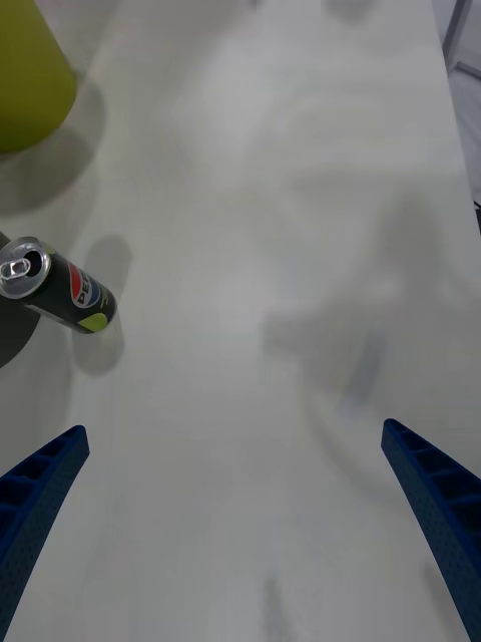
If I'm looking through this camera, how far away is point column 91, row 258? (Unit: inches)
About 16.5 in
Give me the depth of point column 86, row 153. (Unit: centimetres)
About 46.3 cm
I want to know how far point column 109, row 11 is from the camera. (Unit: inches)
About 21.0 in
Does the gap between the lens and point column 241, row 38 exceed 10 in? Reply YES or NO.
YES
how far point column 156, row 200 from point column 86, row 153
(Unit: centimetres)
About 12.1 cm
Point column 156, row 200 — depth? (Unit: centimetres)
About 42.3 cm
